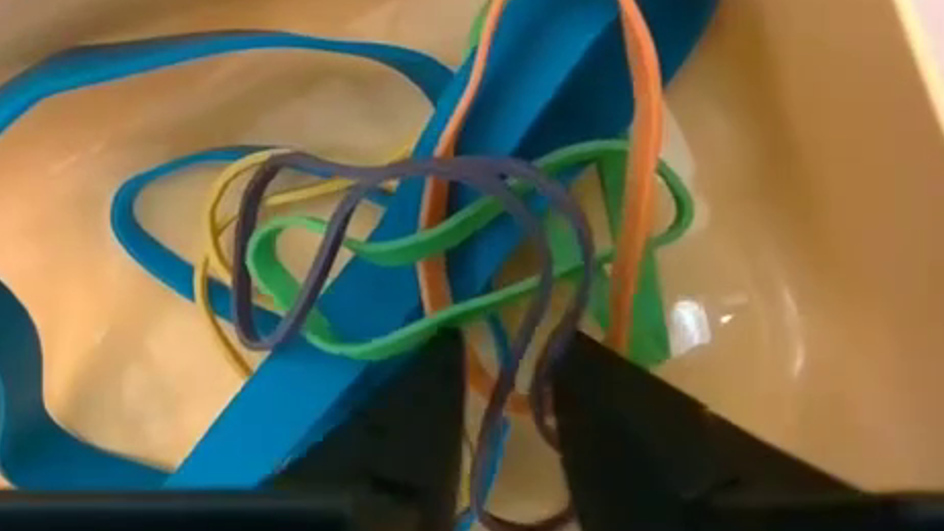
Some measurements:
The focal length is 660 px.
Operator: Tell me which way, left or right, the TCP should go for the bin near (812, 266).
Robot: right
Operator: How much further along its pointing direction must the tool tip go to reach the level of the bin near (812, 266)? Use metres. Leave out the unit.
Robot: 0.013
